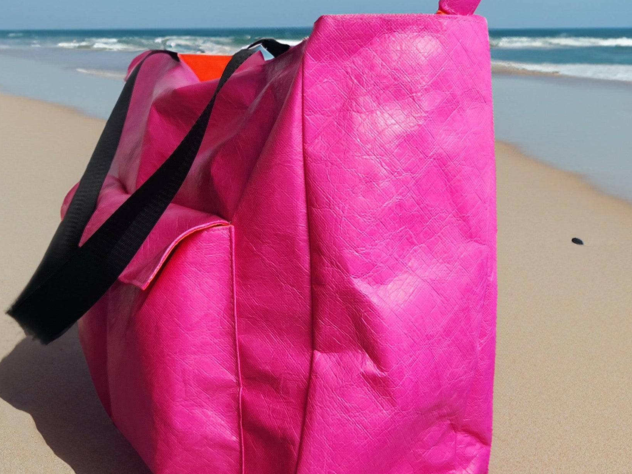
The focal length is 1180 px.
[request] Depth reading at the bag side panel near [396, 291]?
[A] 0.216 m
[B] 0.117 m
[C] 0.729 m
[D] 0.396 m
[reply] [C] 0.729 m
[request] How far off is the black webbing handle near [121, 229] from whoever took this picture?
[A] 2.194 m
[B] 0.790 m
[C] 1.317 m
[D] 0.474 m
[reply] [B] 0.790 m
